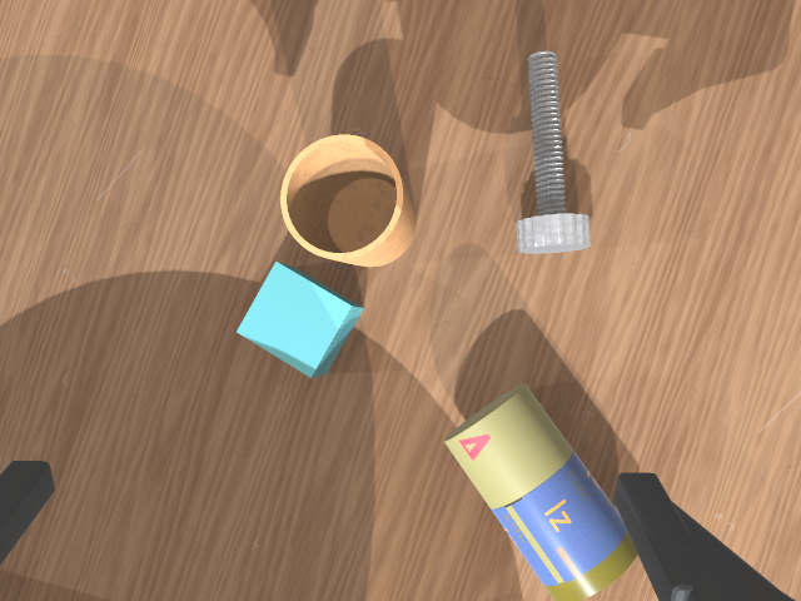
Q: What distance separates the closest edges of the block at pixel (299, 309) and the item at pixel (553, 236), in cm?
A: 5.9 cm
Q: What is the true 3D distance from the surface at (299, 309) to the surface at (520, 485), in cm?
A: 9.2 cm
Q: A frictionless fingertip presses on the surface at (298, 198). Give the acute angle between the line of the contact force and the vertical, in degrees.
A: 88°
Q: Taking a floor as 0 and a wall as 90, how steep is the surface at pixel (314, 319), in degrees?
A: 0°
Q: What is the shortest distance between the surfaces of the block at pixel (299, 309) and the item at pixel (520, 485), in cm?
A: 4.9 cm
